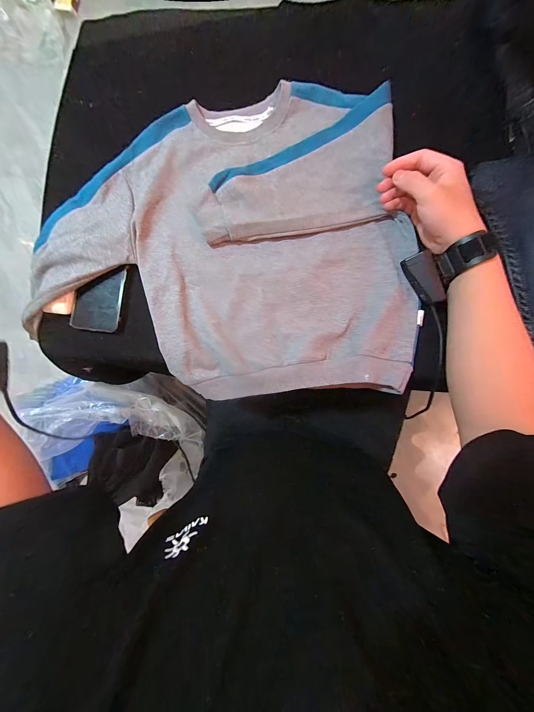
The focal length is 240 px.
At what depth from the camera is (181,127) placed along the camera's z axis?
1.250 ft

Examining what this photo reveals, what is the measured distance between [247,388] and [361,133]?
1.298 feet

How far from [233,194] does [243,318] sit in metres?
0.18

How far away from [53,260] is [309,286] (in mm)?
379

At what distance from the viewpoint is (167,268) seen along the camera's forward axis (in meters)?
0.36

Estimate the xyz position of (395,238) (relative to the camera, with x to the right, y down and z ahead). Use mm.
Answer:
(183, -167, 345)

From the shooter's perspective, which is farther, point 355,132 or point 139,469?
point 139,469

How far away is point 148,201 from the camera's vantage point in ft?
1.22

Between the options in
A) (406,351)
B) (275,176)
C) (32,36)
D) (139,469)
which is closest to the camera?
(406,351)

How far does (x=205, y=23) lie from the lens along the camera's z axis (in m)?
0.40

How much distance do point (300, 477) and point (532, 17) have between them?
0.68 metres

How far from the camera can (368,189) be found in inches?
13.68

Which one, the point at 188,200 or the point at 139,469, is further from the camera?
the point at 139,469

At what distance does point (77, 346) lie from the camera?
47.8cm

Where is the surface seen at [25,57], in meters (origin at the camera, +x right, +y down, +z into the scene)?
(-1.342, -1.662, 1.350)

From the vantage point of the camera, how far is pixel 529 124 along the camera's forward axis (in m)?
0.30

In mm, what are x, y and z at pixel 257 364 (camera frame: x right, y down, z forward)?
(-13, 11, 346)

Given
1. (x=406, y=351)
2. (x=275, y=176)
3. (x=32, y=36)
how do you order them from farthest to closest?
1. (x=32, y=36)
2. (x=275, y=176)
3. (x=406, y=351)

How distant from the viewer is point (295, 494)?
42.2 cm

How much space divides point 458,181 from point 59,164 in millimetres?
605

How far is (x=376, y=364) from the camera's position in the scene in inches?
12.72

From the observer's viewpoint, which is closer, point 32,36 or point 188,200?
point 188,200

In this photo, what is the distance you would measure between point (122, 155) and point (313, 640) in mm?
740
